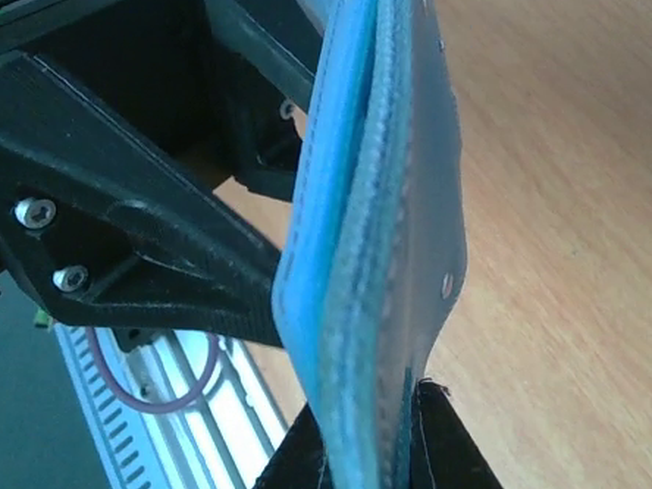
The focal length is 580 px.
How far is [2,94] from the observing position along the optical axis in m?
0.105

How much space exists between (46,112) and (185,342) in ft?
1.064

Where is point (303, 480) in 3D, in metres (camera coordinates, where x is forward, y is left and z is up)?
(0.065, 0.002, -0.026)

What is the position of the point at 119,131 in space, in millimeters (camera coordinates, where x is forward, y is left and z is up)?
(106, 37, 21)

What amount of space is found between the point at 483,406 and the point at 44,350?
1.114ft

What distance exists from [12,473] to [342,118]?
485mm

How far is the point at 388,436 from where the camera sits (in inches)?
2.76

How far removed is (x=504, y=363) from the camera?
32.0 cm

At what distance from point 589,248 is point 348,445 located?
11.20 inches

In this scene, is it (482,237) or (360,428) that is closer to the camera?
(360,428)

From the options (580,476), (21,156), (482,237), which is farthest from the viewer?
(482,237)

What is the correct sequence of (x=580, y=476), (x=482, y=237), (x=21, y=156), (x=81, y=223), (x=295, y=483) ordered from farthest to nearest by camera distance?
(x=482, y=237) > (x=580, y=476) > (x=81, y=223) > (x=21, y=156) > (x=295, y=483)

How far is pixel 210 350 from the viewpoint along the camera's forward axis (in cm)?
39.9

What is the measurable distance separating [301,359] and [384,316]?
11 millimetres

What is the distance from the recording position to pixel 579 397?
0.300 meters

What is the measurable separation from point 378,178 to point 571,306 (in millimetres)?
274

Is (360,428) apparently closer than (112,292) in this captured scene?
Yes

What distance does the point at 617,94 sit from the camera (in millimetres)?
319

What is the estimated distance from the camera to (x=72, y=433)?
1.444 feet

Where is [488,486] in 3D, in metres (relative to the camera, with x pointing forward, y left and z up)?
(0.061, -0.017, -0.026)

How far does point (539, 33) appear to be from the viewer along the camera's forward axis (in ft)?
1.139

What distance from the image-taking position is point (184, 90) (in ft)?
0.491
